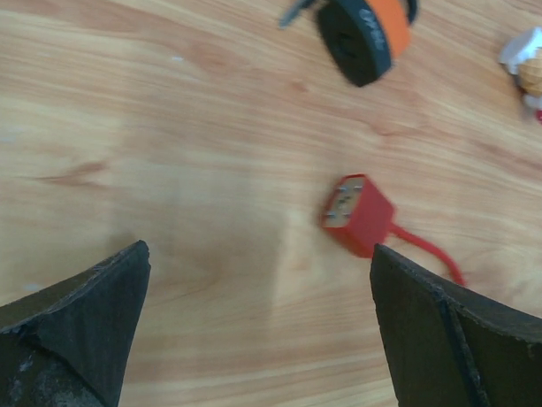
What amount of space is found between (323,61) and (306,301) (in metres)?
0.125

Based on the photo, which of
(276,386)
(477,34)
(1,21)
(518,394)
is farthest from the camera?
(477,34)

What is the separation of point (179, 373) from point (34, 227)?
0.275ft

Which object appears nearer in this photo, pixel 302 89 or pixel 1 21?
pixel 1 21

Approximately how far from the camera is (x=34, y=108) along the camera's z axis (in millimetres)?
136

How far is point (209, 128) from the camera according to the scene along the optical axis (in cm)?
17.0

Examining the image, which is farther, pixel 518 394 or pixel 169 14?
pixel 169 14

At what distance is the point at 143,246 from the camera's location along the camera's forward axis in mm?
143

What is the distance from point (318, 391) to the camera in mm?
200

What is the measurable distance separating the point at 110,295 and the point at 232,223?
74 millimetres

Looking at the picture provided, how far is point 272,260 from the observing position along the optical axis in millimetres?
186

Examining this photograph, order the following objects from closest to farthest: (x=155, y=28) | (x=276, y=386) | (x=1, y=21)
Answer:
1. (x=1, y=21)
2. (x=155, y=28)
3. (x=276, y=386)

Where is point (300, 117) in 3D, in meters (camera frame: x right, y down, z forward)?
(0.015, -0.044, 0.195)

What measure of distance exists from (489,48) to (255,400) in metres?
0.283

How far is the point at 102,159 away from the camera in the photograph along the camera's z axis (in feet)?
0.484

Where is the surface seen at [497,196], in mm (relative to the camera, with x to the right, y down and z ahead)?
(167, -5, 285)

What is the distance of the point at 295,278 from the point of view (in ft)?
0.634

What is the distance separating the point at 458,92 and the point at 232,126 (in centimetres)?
17.2

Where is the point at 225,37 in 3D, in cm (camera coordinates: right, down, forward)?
(-2.1, -7.5, 17.4)

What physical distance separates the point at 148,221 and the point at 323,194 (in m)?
0.091

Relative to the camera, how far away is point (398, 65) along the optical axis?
23.1 centimetres

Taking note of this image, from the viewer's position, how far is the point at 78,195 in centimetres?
14.3

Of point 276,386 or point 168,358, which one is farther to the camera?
point 276,386
